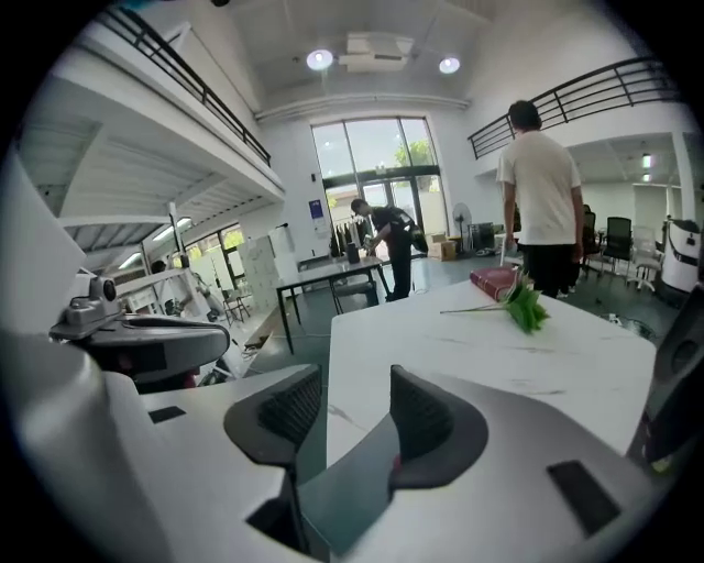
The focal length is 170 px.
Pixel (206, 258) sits 379.0 centimetres from the camera.
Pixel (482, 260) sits 343.7 centimetres from the camera.
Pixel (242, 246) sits 362.4 centimetres from the camera.
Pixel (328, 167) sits 377.7 centimetres from the camera.
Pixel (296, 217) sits 390.6 centimetres from the camera.
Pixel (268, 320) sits 311.6 centimetres from the camera.
